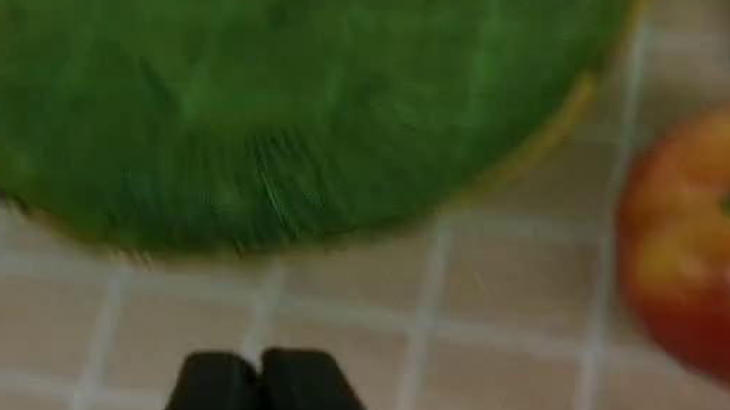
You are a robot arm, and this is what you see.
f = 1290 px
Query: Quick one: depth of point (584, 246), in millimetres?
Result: 297 millimetres
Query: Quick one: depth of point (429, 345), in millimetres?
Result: 289 millimetres
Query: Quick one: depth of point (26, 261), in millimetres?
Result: 316 millimetres
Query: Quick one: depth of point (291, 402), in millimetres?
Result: 104 millimetres
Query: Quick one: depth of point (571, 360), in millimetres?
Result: 283 millimetres
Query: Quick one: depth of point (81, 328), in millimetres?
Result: 303 millimetres
